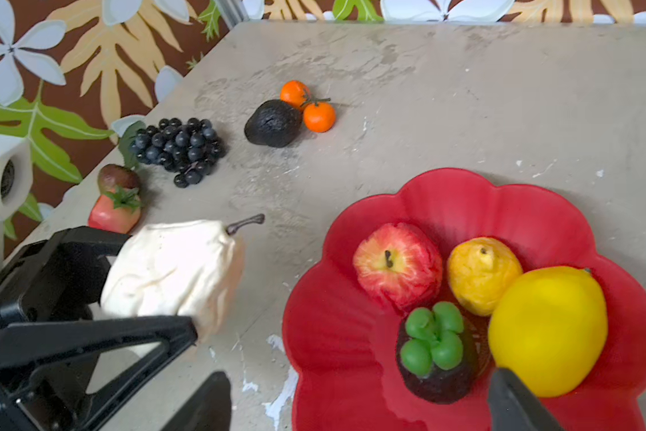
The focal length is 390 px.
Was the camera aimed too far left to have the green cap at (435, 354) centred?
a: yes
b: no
a
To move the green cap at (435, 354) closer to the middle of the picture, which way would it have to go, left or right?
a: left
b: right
a
